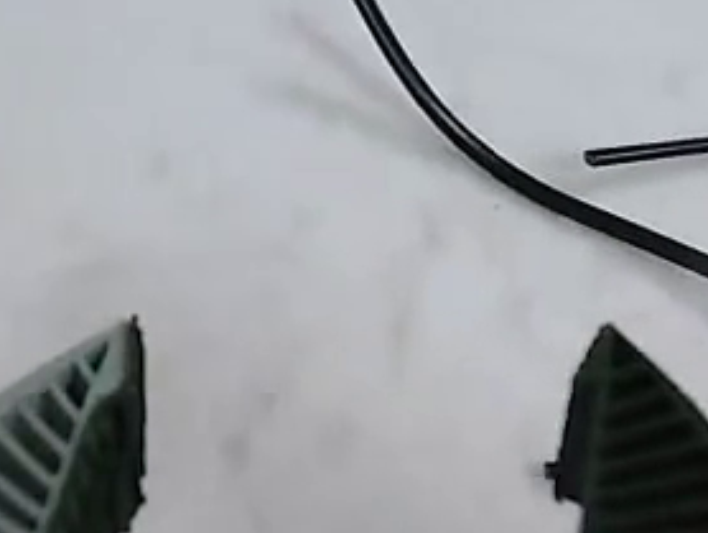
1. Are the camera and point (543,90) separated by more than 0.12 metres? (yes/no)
Yes.
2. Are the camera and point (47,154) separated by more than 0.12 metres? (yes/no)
Yes.
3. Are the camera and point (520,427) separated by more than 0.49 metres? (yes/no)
No.
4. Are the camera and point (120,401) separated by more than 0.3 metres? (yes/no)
No.
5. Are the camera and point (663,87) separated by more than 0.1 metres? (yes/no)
Yes.
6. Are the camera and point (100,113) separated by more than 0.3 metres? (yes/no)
No.
